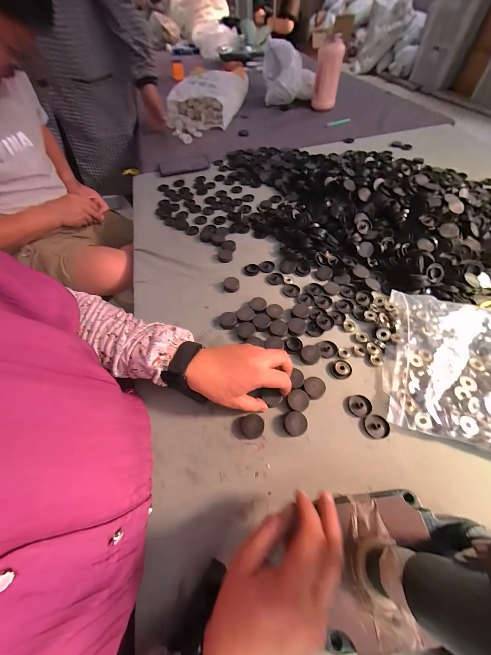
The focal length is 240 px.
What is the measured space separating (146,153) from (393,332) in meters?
1.126

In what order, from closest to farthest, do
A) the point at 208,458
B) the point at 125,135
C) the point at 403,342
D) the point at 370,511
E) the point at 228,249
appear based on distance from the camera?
the point at 370,511
the point at 208,458
the point at 403,342
the point at 228,249
the point at 125,135

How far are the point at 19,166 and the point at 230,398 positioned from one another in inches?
30.38

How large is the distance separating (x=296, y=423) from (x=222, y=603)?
0.195 m

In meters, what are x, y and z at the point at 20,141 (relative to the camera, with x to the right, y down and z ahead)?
(-0.551, -0.454, 0.594)

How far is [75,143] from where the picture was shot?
3.060ft

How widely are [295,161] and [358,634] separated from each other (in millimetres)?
984

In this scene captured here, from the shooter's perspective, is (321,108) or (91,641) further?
(321,108)

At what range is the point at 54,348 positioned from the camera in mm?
219

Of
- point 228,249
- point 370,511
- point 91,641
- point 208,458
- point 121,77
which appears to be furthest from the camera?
point 121,77

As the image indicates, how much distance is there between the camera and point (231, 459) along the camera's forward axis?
33.7cm

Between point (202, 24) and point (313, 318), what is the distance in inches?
100.57

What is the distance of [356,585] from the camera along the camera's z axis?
9.53 inches

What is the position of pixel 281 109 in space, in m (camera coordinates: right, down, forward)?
(0.158, -0.968, 1.078)

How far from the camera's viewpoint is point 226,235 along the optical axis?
0.600 meters

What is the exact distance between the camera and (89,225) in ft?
2.465

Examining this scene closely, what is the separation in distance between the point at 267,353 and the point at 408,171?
0.622m

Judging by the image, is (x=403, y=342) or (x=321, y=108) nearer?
(x=403, y=342)

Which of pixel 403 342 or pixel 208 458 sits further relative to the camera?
pixel 403 342

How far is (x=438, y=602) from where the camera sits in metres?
0.155

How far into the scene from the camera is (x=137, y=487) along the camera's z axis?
249 mm

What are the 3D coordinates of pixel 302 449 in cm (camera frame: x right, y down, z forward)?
(8.0, 17.0, 34.1)

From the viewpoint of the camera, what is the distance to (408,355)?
400mm
